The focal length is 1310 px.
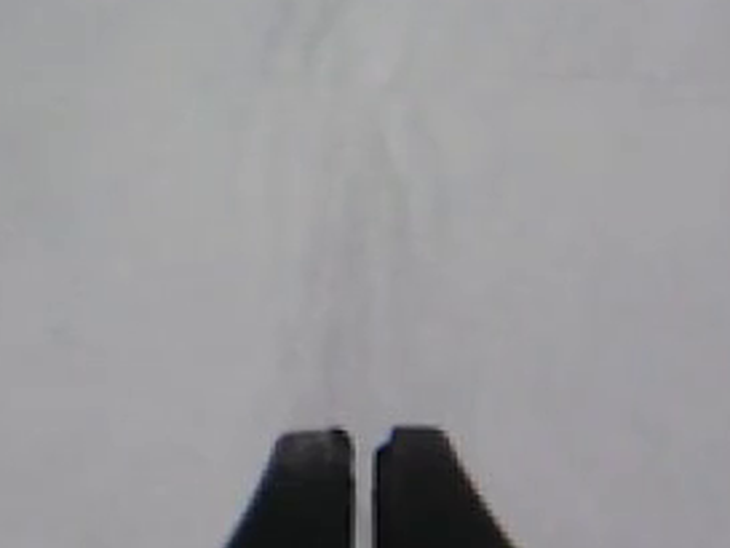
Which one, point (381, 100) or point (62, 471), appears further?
point (381, 100)

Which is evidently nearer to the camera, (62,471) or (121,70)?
(62,471)

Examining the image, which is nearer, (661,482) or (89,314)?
(661,482)

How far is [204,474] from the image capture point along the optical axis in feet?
0.807

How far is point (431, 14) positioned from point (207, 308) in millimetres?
100

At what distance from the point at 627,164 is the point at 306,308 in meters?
0.078

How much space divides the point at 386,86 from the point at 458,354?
77 mm

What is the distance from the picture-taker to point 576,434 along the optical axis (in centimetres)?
24.7

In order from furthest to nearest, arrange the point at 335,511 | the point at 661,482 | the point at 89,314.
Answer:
the point at 89,314, the point at 661,482, the point at 335,511

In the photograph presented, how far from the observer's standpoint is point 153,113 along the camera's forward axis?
0.304 m

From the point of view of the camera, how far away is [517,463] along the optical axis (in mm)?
244

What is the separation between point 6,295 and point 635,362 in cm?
12.8

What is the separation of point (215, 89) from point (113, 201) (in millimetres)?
40

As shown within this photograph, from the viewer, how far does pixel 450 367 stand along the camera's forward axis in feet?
0.843

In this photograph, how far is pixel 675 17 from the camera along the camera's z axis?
31.4 cm

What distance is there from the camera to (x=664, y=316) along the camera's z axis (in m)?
0.261

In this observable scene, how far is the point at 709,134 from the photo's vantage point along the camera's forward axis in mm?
290

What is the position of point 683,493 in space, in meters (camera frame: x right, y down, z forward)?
(0.056, 0.038, 0.238)

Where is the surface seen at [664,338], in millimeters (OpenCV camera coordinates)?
(58, 12, 258)

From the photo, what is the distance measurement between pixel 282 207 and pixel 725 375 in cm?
9.7

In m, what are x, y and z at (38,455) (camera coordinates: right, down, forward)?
(-0.061, 0.033, 0.250)

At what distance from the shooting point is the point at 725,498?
0.238m

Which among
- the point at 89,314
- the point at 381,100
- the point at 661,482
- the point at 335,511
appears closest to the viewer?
the point at 335,511
